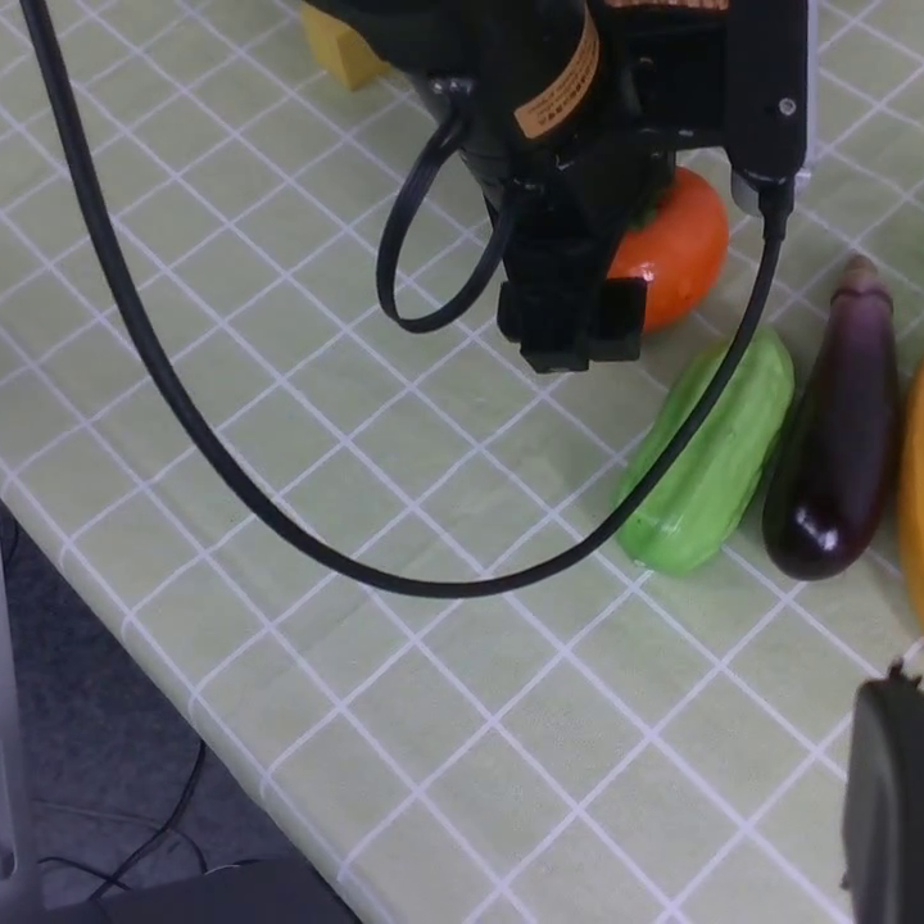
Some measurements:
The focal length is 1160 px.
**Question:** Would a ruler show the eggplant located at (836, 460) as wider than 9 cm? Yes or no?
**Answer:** no

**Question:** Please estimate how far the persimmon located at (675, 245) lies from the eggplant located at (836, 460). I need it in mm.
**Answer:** about 113 mm

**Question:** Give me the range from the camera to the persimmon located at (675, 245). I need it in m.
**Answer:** about 0.489 m

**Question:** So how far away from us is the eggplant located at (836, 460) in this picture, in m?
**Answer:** about 0.458 m

